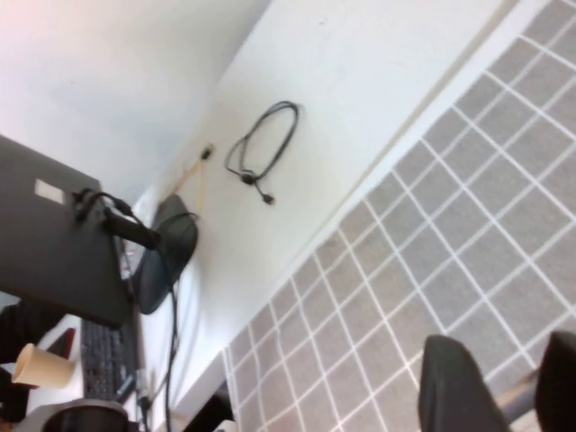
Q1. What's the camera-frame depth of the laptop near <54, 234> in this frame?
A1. 71.9 centimeters

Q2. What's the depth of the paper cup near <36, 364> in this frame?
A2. 93.9 centimeters

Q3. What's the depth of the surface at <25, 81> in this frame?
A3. 104.8 centimeters

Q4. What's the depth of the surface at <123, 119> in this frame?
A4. 112.9 centimeters

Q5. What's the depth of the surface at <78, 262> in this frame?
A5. 70.4 centimeters

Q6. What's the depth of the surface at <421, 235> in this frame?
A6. 45.3 centimeters

